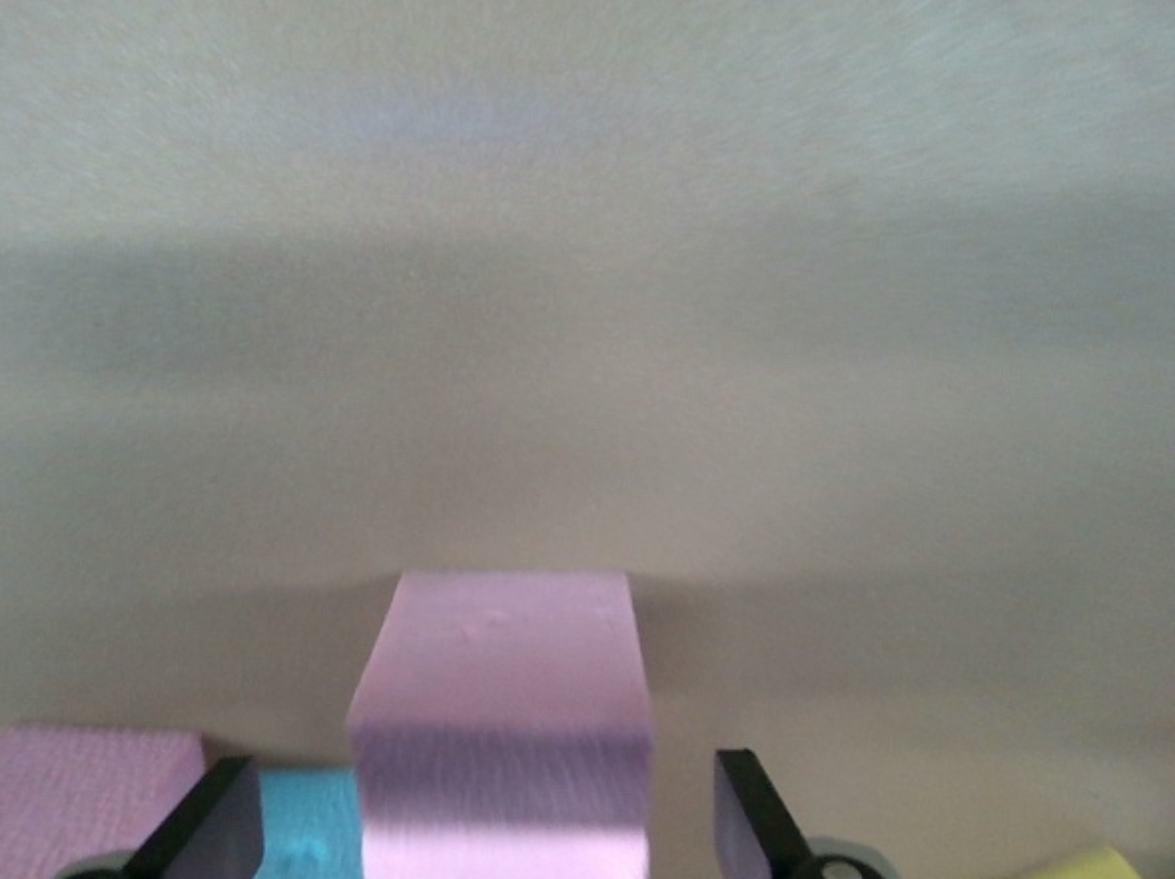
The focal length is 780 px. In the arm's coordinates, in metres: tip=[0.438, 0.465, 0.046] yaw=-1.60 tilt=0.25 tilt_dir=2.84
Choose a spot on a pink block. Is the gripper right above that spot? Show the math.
Pink block: at (499, 748)
Where the gripper would land: (490, 762)
Offset right in the image ~ 0.004 m
Offset up in the image ~ 0.014 m
Image right, in the arm's axes = (cos(yaw), sin(yaw)) = (cos(-1.60), sin(-1.60)) = (-0.029, -1.000)
Image up, in the arm's axes = (-sin(yaw), cos(yaw)) = (1.000, -0.029)
Move = offset right * image right + offset up * image up = 0.004 * (-0.029, -1.000) + 0.014 * (1.000, -0.029) = (0.014, -0.004) m
Goal = tip + move = (0.438, 0.465) + (0.014, -0.004) = (0.452, 0.461) m
Length of the move = sqrt(0.014**2 + (-0.004)**2) = 0.015 m
Lined up (within 0.02 m)? 0.015 < 0.02, so yes
